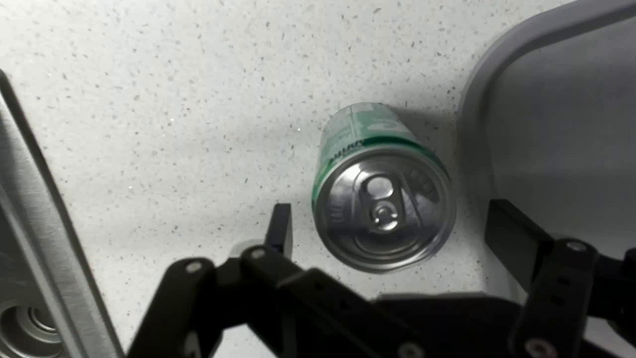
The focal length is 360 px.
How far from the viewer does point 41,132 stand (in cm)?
23.8

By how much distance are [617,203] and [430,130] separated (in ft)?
0.460

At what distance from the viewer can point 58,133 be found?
23.8 cm

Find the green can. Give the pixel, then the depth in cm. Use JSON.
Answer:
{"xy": [384, 209], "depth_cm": 13.8}

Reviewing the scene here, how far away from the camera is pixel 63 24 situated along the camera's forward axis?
0.214 m

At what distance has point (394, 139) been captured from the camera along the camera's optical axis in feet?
0.439

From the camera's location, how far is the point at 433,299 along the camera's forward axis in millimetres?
92

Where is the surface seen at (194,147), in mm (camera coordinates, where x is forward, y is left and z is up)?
(240, 84, 18)

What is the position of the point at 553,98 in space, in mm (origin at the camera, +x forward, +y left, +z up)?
(222, -142, 47)

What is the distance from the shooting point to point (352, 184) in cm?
13.6

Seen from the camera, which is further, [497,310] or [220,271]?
[220,271]

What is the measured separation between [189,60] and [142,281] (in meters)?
0.171

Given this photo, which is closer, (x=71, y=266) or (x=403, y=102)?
(x=403, y=102)

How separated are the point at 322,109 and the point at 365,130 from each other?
87 mm

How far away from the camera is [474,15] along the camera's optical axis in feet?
0.685

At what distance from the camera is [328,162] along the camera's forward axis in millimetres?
140

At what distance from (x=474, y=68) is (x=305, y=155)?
113mm
